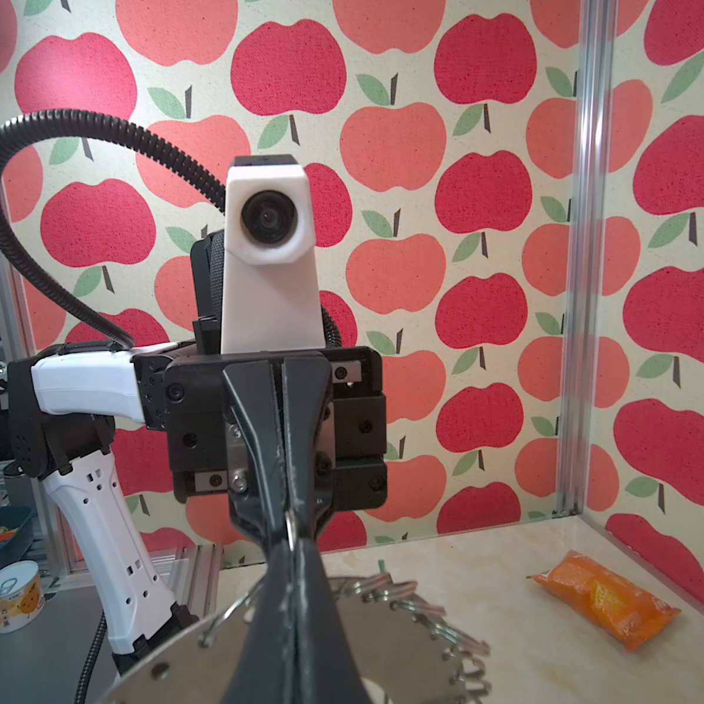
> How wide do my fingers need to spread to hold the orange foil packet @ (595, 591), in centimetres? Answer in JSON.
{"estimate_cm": 7.6}
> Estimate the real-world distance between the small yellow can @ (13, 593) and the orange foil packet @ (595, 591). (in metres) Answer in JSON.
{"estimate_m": 0.870}
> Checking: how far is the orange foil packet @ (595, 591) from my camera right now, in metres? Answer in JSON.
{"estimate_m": 0.557}
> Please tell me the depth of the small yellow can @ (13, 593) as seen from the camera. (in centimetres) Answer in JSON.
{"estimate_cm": 62.6}
